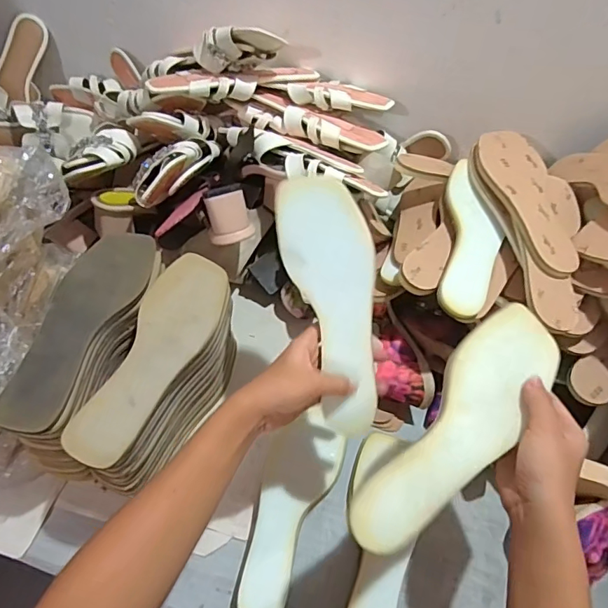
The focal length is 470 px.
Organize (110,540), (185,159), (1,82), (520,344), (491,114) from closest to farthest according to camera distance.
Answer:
(110,540) → (520,344) → (185,159) → (491,114) → (1,82)

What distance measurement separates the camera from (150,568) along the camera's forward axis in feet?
1.12

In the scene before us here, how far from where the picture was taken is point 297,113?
2.157 feet

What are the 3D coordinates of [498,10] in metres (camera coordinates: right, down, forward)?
(0.244, -0.368, 0.595)

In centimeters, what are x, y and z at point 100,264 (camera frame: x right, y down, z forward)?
(-22.7, -4.4, 52.9)

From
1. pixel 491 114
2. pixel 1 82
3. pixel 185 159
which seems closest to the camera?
pixel 185 159

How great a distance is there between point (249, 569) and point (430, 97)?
2.187 ft

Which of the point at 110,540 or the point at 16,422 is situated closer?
the point at 110,540

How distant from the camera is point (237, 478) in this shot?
58.1 centimetres

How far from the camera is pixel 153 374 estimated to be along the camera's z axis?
46.2 centimetres

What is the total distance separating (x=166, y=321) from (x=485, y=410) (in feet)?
1.05

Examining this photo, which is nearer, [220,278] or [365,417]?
[365,417]

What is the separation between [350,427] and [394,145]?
48.1 cm

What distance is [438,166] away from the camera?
63.7cm

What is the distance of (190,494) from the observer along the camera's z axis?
37.0 cm

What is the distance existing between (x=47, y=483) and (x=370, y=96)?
0.65 metres

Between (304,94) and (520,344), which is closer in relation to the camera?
(520,344)

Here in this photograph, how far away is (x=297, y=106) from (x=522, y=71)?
0.31m

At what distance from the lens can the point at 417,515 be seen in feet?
1.19

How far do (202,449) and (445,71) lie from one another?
1.955 feet

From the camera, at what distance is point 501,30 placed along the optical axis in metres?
0.61

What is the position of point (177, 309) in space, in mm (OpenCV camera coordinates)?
(-135, 6, 505)

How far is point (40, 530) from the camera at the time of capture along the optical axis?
0.53 m
